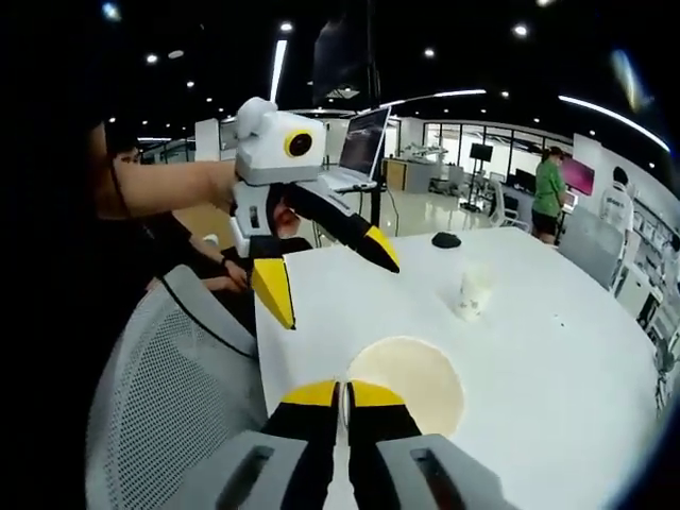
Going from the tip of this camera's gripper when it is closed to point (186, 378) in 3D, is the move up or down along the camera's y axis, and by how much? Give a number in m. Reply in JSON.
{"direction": "down", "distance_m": 0.055}

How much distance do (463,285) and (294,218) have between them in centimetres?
29.6

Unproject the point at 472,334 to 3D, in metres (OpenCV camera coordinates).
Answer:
(0.227, 0.104, 0.332)

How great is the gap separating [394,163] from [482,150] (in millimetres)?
2061

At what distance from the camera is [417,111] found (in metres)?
4.586

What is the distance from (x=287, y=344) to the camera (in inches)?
12.78

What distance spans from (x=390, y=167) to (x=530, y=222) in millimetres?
3341

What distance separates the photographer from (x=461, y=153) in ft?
14.765

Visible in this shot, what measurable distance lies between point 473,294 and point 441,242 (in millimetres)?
325

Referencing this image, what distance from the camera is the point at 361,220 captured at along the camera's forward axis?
0.710 ft

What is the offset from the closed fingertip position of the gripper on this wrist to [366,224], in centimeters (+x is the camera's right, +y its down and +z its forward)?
(1.3, -10.4, 8.7)

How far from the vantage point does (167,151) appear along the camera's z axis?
4087mm

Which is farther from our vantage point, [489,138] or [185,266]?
[489,138]

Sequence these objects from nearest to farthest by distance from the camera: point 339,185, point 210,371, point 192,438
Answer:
point 192,438
point 210,371
point 339,185

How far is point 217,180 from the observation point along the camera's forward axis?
0.209 meters

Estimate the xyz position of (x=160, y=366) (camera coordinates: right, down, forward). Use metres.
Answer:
(-0.182, 0.092, 0.156)

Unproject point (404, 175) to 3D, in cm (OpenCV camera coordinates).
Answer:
(138.6, -219.3, 448.2)

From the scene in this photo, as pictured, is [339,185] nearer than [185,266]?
No

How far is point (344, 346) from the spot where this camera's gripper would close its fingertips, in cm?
20.3

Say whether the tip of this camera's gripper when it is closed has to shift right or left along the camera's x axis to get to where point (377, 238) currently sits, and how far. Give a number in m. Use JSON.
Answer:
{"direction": "right", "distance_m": 0.023}

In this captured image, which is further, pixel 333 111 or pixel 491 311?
pixel 333 111

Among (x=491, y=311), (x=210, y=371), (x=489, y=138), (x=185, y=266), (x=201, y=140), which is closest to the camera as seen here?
(x=210, y=371)

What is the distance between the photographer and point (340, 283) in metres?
0.465

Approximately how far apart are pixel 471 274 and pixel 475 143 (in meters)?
4.649

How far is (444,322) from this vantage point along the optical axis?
0.361 m

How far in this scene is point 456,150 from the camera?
4569 mm

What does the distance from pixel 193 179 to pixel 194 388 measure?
9.78 inches
